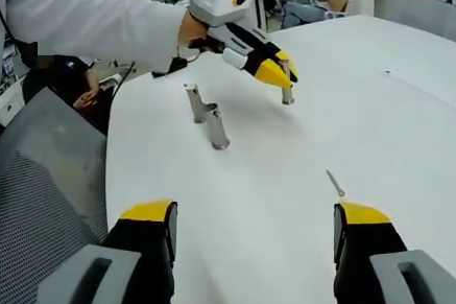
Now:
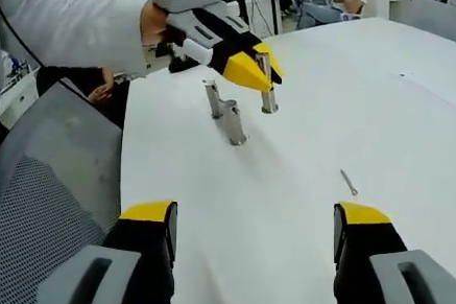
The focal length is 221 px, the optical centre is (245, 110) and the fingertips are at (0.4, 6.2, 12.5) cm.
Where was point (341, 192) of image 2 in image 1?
[329, 193]
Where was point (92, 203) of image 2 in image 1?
[82, 206]
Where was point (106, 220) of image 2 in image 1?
[95, 224]
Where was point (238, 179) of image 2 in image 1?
[228, 180]
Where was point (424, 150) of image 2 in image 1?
[415, 147]
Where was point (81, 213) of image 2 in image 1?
[74, 216]
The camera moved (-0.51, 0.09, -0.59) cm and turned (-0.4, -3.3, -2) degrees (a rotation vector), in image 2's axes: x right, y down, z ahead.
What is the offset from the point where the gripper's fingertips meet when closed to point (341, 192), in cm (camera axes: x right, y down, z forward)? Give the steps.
Same point in image 1: (329, 193)
Lens distortion: too large to triangulate
Estimated depth ≈ 21.7 cm
Right of the camera ≈ 10.6 cm
Down from the camera ≈ 9.1 cm
From the fingertips = (right, down, depth) - fingertips = (10.6, 9.1, 21.7) - (0.4, 6.2, 12.5) = (10.2, 2.9, 9.2) cm
Between the fingers? no
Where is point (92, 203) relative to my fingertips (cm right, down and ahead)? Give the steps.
Same point in image 1: (82, 206)
Lens distortion: too large to triangulate
Estimated depth ≈ 23.1 cm
Right of the camera ≈ -21.1 cm
Down from the camera ≈ 12.8 cm
From the fingertips = (right, down, depth) - fingertips = (-21.1, 12.8, 23.1) - (0.4, 6.2, 12.5) = (-21.5, 6.6, 10.6) cm
Between the fingers? no
